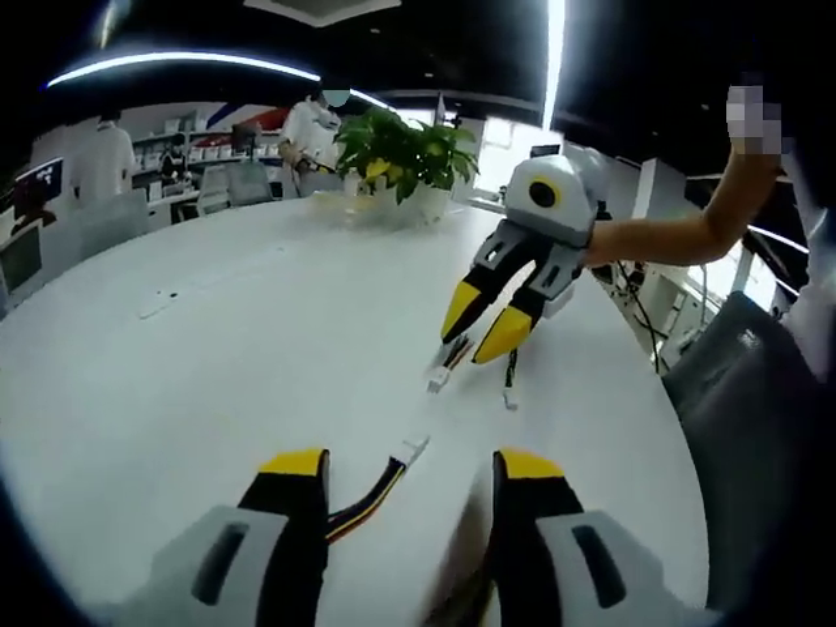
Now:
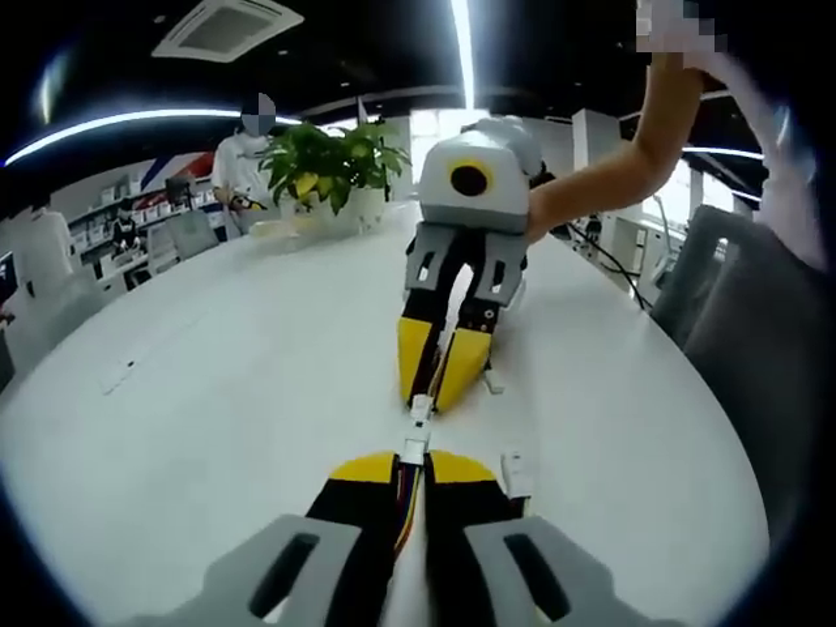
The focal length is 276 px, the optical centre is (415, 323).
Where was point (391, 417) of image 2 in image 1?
[417, 401]
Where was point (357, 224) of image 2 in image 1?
[416, 217]
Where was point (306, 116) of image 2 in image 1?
[384, 97]
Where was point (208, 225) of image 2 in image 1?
[265, 178]
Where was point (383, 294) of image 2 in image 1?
[430, 292]
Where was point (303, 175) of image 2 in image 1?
[376, 160]
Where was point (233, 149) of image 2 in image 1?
[309, 113]
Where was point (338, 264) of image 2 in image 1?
[392, 252]
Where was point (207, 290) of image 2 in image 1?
[259, 242]
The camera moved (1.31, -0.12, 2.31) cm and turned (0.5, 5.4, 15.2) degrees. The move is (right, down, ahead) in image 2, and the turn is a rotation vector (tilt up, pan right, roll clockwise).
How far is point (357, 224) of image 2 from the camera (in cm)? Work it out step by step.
Same point in image 1: (416, 217)
Lens distortion: small
Corrected for the turn = (416, 217) rotated by (-0.5, -5.4, -15.2) degrees = (363, 226)
Disparity in x = 363 - 357 = 6 px, too small to triangulate
Depth ~ 62.6 cm
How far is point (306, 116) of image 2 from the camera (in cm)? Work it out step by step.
Same point in image 1: (384, 97)
Lens distortion: too large to triangulate
Depth ~ 443.7 cm
